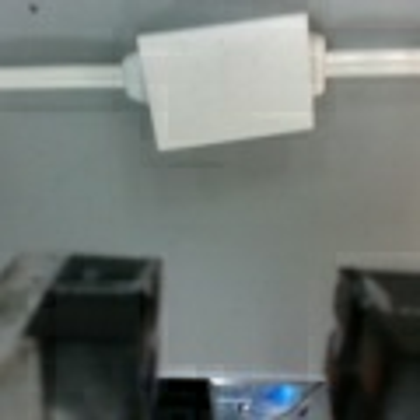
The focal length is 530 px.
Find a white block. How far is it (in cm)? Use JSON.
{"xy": [222, 82], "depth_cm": 14.2}
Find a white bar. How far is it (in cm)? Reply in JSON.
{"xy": [386, 64], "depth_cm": 14.8}
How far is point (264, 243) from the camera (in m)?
0.19
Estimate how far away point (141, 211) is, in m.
0.19
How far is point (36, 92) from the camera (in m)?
0.18
